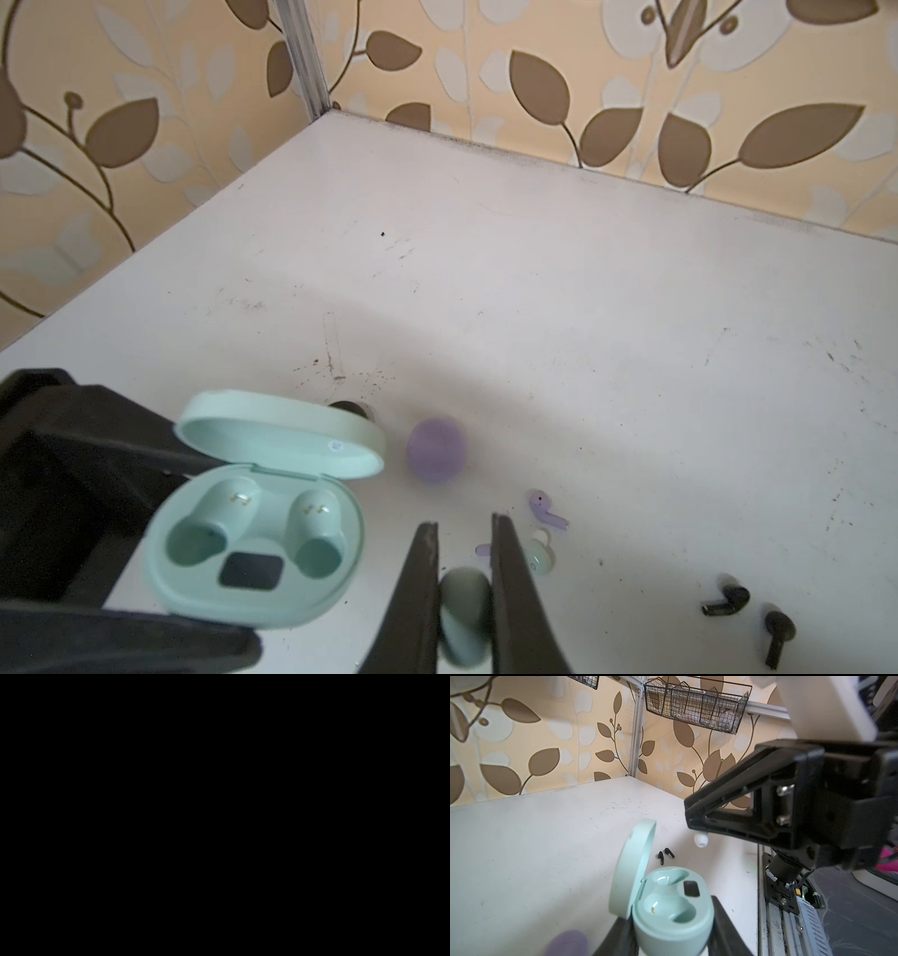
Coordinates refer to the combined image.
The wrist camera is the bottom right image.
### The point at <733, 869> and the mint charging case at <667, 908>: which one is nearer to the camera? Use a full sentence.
Of the point at <733, 869> and the mint charging case at <667, 908>, the shallower in depth is the mint charging case at <667, 908>.

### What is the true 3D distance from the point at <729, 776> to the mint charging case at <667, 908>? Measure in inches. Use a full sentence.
The direct distance between the point at <729, 776> and the mint charging case at <667, 908> works out to 3.9 in.

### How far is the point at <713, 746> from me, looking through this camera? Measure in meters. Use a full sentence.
From where the picture was taken, the point at <713, 746> is about 0.704 m away.

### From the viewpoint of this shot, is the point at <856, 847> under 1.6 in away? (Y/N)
N.

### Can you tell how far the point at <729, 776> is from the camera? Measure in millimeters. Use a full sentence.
The z-distance from the camera to the point at <729, 776> is 126 mm.

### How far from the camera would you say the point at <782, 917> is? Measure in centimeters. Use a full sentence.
The distance from the camera to the point at <782, 917> is 33.7 cm.

